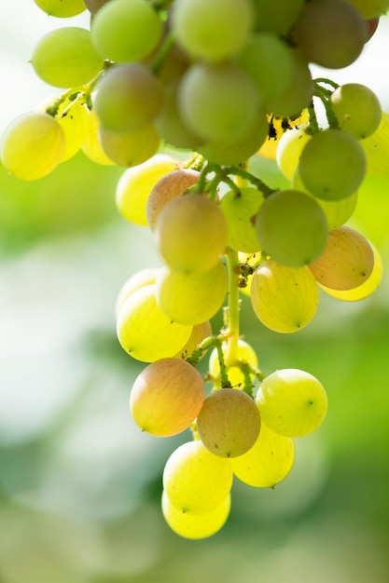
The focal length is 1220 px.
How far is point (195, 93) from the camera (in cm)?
23.4
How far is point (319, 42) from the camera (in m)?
0.257
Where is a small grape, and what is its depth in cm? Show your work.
Pixel: (166, 397)
Edge pixels: (145, 430), (187, 362)
Size in pixels = sqrt((187 - 145)**2 + (430 - 362)**2) = 80 px
Real size ~ 2.1 cm
Distance from the camera = focal length * real size / size in pixels = 1220 * 2.1 / 80 = 32.0 cm
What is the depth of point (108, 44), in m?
0.261
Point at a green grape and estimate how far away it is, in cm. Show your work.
Pixel: (218, 101)
Edge pixels: (181, 78), (253, 124)
Size in pixels = sqrt((253 - 181)**2 + (124 - 78)**2) = 85 px
Real size ~ 1.6 cm
Distance from the camera = focal length * real size / size in pixels = 1220 * 1.6 / 85 = 23.0 cm
